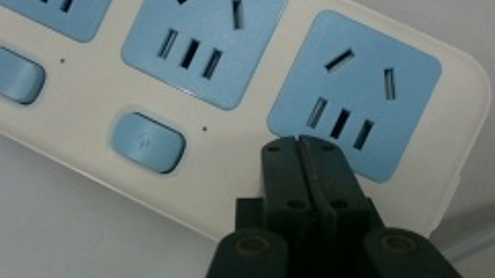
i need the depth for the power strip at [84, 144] It's about 11.5 cm away.
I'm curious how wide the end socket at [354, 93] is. 3.3 cm or so.
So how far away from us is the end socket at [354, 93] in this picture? The camera is 11.0 cm from the end socket at [354, 93].
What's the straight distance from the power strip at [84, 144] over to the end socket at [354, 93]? Somewhere around 7.0 cm.
